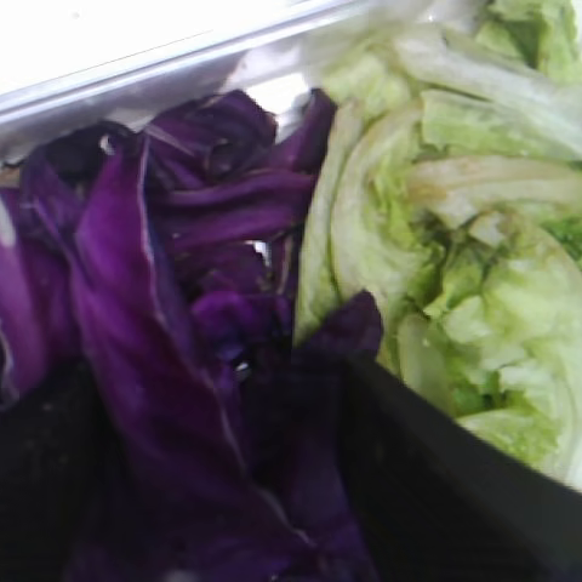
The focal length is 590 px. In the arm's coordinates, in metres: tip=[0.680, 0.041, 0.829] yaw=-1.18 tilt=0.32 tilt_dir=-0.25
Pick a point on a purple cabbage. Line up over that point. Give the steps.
Purple cabbage: pixel (154, 327)
Going straight down, the gripper lands at: (219, 400)
Offset right in the image ≈ -0.013 m
Offset up in the image ≈ 0.017 m
Image right, in the arm's axes = (cos(yaw), sin(yaw)) = (cos(-1.18), sin(-1.18)) = (0.381, -0.925)
Image up, in the arm's axes = (-sin(yaw), cos(yaw)) = (0.925, 0.381)
Move = offset right · image right + offset up · image up = -0.013 · (0.381, -0.925) + 0.017 · (0.925, 0.381) = (0.011, 0.019) m
Goal = tip + move = (0.680, 0.041) + (0.011, 0.019) = (0.691, 0.060) m
Distance to move = √(0.011² + 0.019²) = 0.022 m
Already lined up (within 0.02 m)? 0.022 ≥ 0.02, so no
